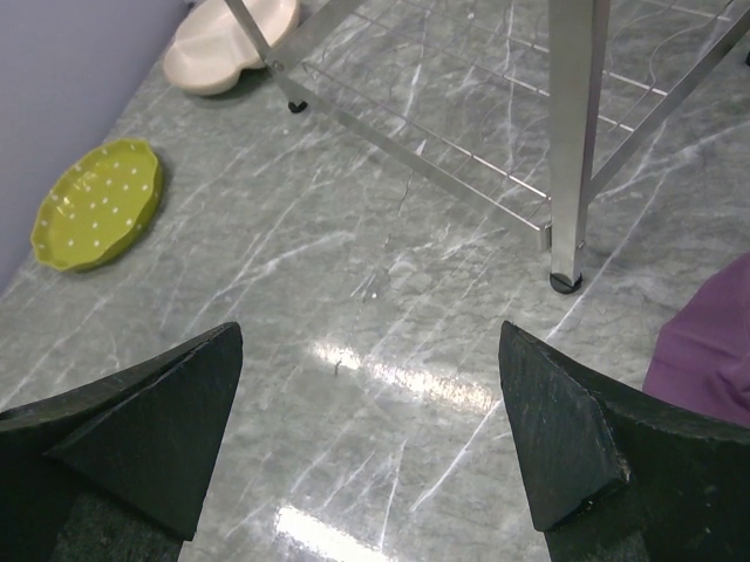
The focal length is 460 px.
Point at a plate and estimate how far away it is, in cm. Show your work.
Pixel: (102, 201)
Edges: (37, 259), (157, 159)
Apparent size = sqrt((157 - 37)^2 + (259 - 159)^2) = 156 px
Real size: about 19.3 cm
Distance = focal length * real size / apparent size = 460 * 19.3 / 156 = 56.9 cm
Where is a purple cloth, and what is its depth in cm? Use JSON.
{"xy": [699, 371], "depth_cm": 29.3}
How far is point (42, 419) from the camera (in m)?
0.071
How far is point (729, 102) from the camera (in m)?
0.379
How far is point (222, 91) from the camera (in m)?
0.603
